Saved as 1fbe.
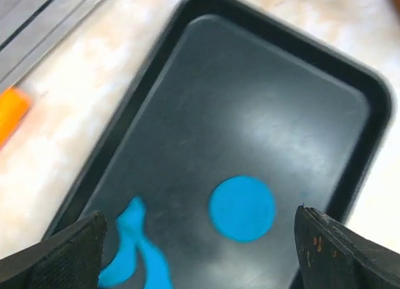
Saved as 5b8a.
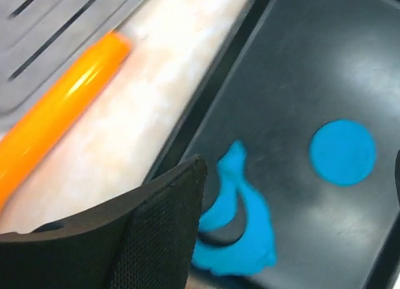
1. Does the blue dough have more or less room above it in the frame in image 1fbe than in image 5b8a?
more
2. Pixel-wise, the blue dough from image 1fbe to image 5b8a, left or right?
right
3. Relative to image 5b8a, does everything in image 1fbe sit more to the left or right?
left
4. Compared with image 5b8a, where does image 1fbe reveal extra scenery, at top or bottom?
top
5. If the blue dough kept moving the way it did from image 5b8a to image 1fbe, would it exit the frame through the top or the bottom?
the bottom
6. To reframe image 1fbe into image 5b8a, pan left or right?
left
